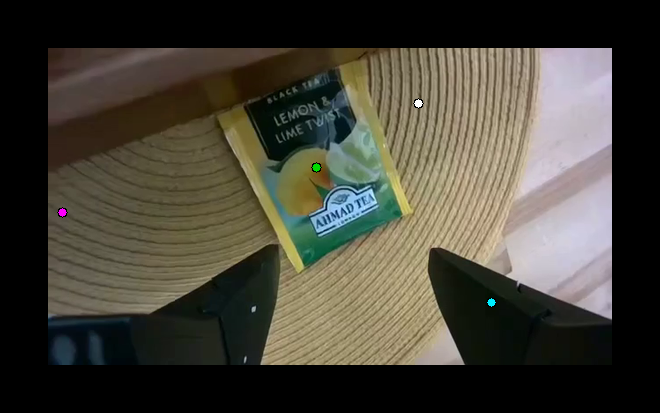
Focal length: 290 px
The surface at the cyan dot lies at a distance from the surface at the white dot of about 104mm.
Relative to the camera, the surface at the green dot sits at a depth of 129mm.
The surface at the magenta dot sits 108mm from the camera.
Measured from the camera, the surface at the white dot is 142mm away.
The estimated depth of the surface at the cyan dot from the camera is 71mm.
